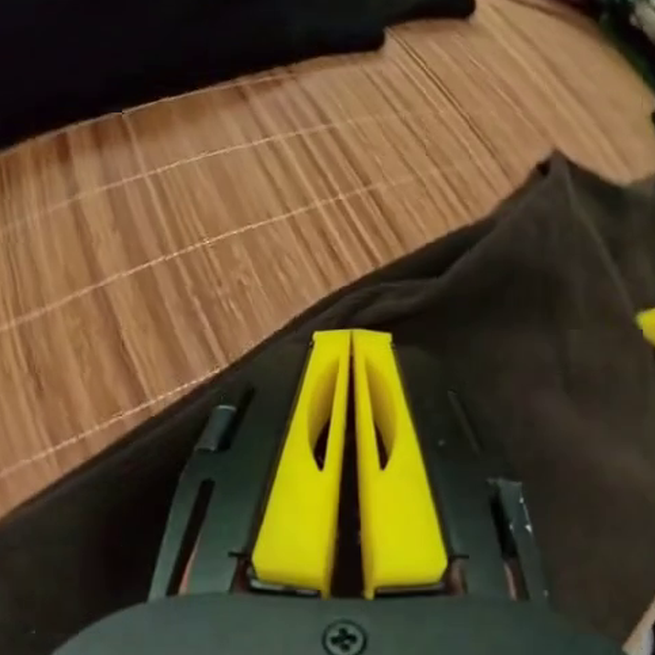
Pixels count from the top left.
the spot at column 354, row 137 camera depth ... 30.3 cm
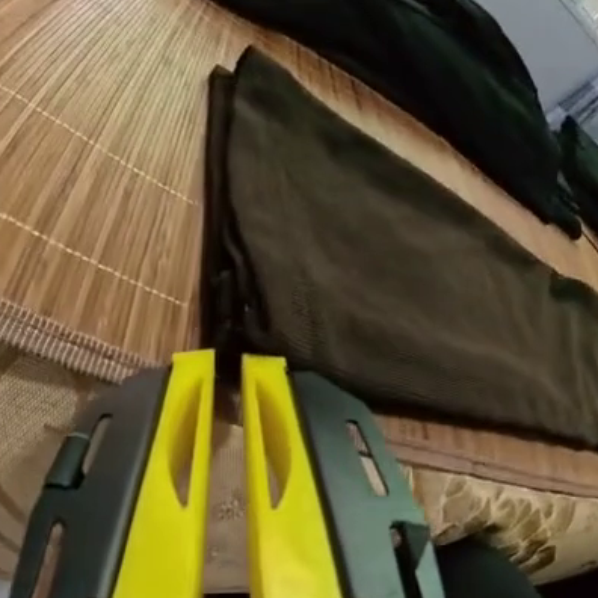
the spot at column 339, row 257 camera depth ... 33.7 cm
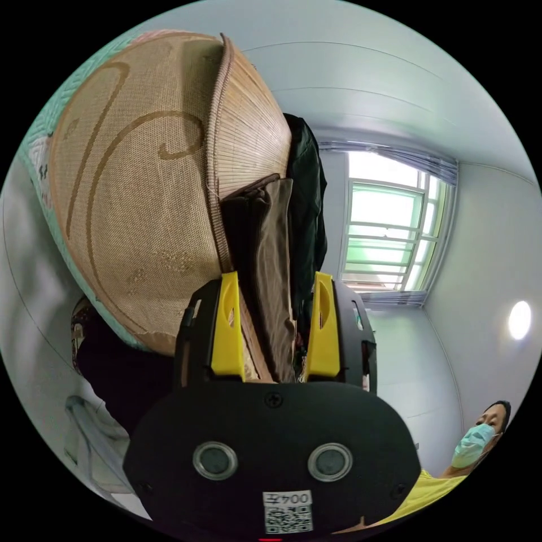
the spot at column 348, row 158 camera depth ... 199.0 cm
